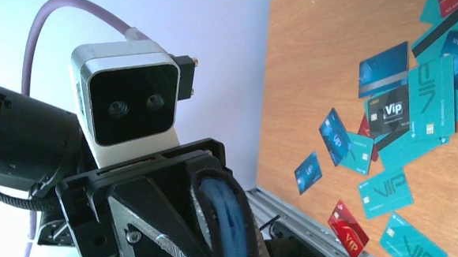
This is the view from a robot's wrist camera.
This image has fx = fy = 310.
Measured along its longest side, the red card at (352, 236) is about 7.9 centimetres.
Between the red card at (352, 236) and the teal card at (410, 248), the one lying at greater depth is the red card.
